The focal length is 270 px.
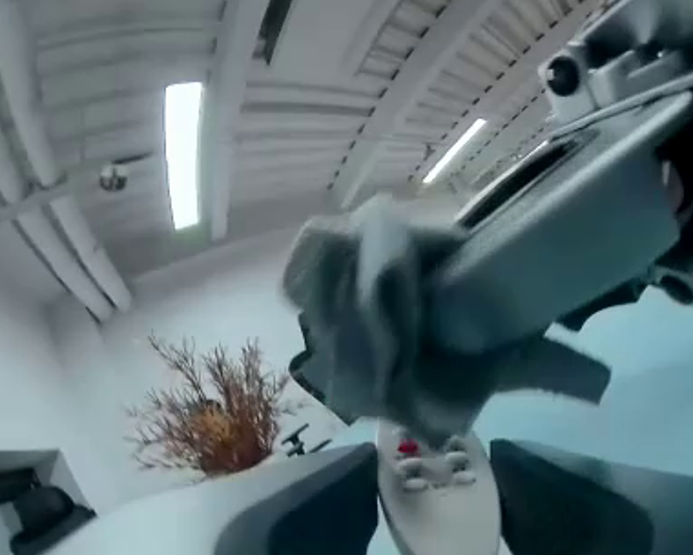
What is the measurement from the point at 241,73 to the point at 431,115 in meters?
3.003

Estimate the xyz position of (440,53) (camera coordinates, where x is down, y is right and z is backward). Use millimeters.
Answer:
(-2378, 809, -2372)

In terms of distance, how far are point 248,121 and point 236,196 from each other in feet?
3.531

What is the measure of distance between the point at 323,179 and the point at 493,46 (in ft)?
9.963

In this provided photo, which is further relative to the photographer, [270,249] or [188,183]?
[270,249]

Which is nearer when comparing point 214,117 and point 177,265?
point 214,117

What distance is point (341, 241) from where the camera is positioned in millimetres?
89

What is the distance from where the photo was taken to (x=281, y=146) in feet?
10.430

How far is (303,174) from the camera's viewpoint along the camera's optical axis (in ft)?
12.579

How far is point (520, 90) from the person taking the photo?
3.258 meters

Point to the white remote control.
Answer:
(442,506)

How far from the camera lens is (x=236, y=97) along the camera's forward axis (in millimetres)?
2022

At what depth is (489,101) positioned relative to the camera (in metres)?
3.676

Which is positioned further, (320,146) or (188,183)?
(320,146)

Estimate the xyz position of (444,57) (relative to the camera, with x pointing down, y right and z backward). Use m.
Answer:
(-2.374, 0.862, -2.409)

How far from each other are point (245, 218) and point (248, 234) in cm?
25.0

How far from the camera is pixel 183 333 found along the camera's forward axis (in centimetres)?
301.0

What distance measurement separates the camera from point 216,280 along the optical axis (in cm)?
336.8
